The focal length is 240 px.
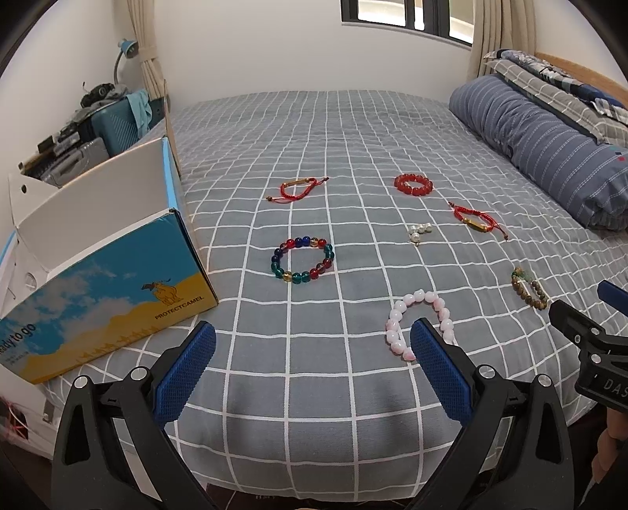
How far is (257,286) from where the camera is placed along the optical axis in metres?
0.235

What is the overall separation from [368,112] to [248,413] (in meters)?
0.975

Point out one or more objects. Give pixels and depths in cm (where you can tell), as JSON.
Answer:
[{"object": "grey checked bed", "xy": [314, 392], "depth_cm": 15.9}, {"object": "red bead bracelet", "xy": [413, 184]}, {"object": "pink bead bracelet", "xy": [394, 325]}, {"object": "multicolour glass bracelet", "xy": [302, 260]}, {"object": "brown wooden bracelet", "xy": [530, 288]}]

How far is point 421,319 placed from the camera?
10.3 centimetres

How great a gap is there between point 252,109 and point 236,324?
950mm

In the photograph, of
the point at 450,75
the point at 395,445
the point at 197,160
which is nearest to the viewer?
the point at 395,445

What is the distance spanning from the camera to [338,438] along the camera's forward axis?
0.436 feet

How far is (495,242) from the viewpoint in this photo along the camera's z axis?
0.269 meters

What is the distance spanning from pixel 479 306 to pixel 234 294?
251 millimetres

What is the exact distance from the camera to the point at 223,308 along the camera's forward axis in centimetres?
21.6

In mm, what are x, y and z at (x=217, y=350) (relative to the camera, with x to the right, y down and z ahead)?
(-81, 79, 184)

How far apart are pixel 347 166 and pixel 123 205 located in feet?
1.317

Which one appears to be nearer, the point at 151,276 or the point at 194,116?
the point at 151,276

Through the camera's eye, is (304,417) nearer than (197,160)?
Yes

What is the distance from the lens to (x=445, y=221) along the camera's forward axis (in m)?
0.302

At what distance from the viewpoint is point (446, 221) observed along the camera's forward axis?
0.300 metres

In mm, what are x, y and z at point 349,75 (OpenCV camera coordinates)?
(181, -879, 913)

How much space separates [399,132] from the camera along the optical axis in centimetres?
65.8
